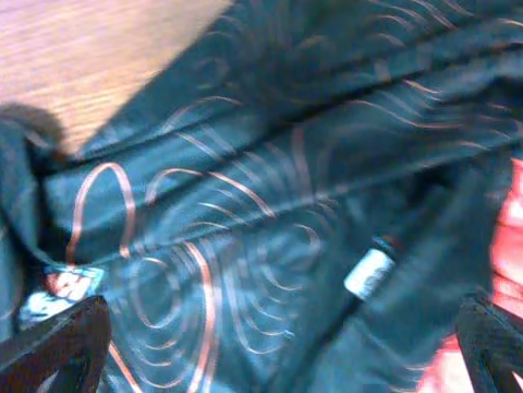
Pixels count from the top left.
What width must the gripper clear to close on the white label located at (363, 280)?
2.0 cm
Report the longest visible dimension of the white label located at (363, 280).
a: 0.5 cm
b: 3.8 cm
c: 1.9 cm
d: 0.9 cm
b
